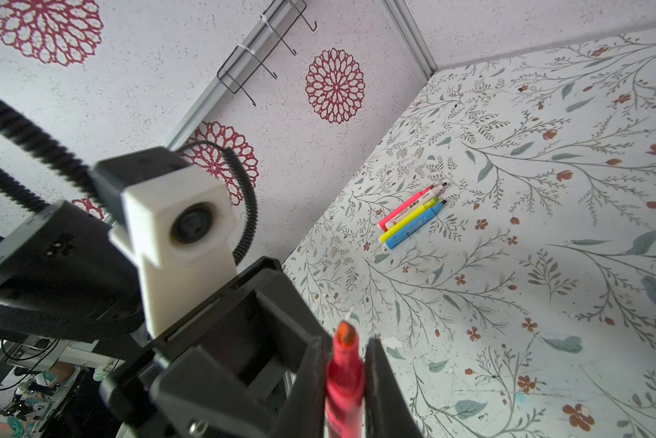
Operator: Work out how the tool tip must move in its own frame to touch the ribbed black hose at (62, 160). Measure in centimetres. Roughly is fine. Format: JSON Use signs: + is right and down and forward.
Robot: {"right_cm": -12, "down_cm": -6, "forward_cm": 4}
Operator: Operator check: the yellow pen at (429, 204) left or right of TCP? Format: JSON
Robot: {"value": "right"}
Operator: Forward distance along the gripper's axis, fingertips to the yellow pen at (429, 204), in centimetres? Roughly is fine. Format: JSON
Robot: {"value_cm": 31}
